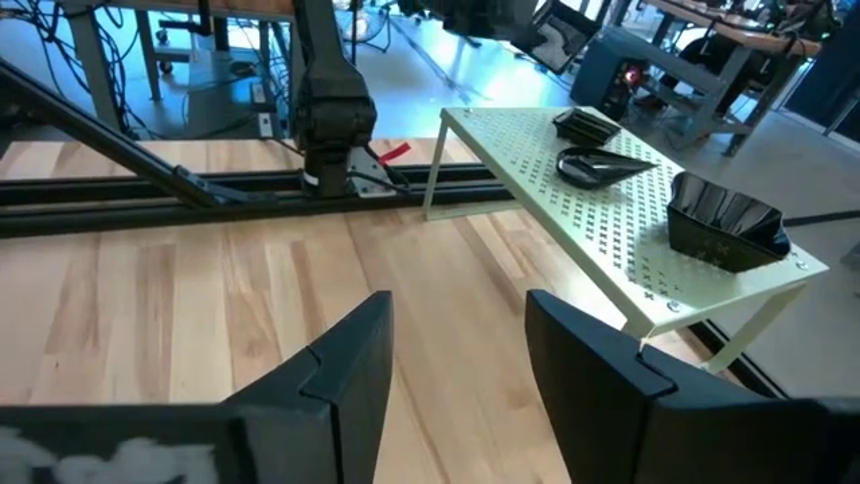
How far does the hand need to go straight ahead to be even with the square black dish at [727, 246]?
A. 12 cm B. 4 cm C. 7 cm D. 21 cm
D
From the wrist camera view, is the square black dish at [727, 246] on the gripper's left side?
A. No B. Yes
A
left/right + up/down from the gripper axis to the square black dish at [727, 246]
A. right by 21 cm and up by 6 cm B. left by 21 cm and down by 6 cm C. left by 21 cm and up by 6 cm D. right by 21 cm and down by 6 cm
D
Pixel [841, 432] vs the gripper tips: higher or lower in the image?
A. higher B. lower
B
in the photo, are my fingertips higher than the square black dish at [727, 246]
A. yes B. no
B
